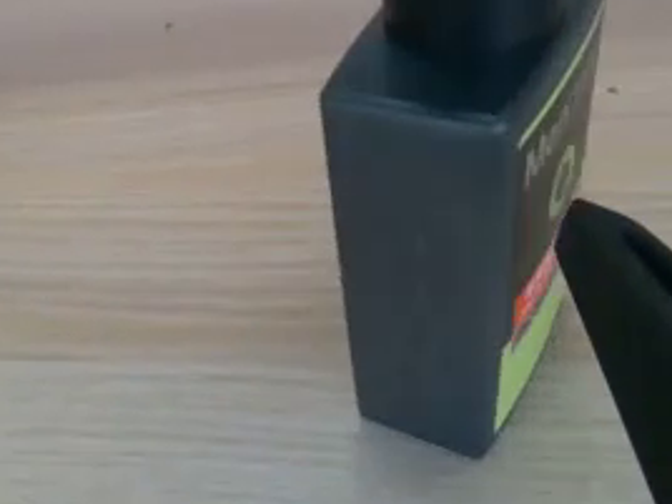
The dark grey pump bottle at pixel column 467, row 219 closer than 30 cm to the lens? yes
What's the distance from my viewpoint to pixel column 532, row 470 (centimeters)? about 20.0 cm
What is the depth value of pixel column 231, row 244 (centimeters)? about 25.7 cm
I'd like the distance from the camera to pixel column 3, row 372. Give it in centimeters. about 22.9 cm
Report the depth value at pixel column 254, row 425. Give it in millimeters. about 213 mm
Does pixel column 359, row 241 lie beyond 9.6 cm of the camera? yes
